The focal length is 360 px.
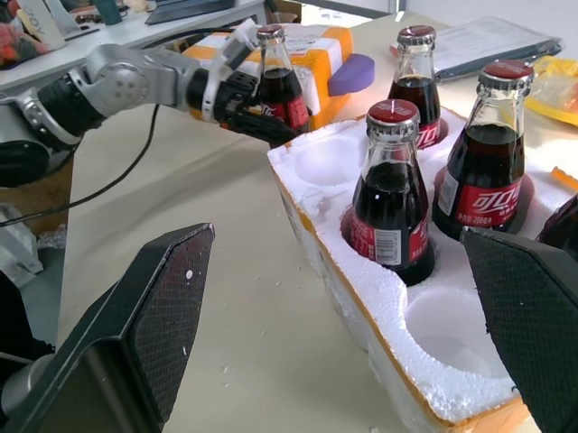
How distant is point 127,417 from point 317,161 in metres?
0.28

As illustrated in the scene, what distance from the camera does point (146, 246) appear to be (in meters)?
0.08

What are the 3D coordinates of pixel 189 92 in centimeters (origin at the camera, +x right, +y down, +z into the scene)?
(-10.7, -13.9, 39.5)

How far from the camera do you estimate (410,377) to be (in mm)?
170

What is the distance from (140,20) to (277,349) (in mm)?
1403

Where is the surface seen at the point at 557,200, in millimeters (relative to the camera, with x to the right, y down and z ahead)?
(174, -10, 224)

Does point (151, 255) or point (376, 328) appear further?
point (376, 328)

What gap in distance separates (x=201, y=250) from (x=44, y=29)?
1465mm

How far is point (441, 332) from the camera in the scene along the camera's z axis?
220mm

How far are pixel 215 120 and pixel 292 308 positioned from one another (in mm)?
229

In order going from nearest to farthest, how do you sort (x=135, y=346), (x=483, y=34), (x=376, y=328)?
(x=135, y=346), (x=376, y=328), (x=483, y=34)

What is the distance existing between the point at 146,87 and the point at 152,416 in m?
0.39

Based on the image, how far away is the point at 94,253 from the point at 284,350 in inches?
10.45

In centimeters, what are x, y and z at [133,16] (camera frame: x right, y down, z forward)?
(-58.2, -76.9, 134.7)

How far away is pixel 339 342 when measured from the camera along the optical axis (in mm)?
290

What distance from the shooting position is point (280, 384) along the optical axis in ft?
0.90

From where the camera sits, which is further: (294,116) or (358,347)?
(294,116)

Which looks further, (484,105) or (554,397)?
(484,105)

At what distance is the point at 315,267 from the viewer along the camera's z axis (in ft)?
1.07

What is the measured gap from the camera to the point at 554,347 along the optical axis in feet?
0.21

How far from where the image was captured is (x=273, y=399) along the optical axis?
10.52 inches

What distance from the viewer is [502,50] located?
56.8 centimetres

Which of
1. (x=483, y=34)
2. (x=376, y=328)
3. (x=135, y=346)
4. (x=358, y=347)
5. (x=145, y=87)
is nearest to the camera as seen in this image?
(x=135, y=346)
